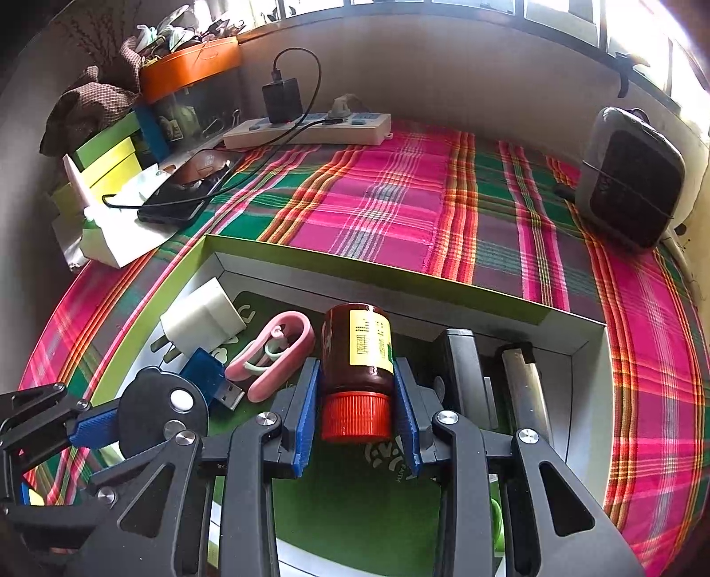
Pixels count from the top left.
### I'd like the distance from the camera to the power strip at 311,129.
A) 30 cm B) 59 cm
A

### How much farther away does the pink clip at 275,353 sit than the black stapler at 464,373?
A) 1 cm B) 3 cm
B

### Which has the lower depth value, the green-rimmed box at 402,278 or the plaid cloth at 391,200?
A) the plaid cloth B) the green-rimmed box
B

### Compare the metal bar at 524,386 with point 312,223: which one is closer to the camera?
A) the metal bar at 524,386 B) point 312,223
A

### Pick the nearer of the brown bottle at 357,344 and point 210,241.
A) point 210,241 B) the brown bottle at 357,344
B

